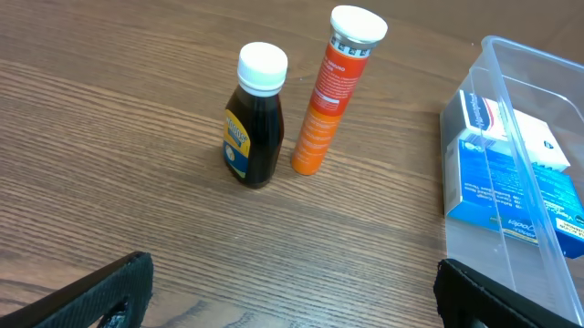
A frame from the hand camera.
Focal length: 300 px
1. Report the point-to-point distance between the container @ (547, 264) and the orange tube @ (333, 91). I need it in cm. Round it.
Approximately 16 centimeters
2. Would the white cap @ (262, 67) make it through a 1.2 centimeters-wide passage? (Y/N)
N
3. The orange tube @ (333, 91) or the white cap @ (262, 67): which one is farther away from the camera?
The orange tube
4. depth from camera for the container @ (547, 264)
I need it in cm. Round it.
Approximately 16 centimeters
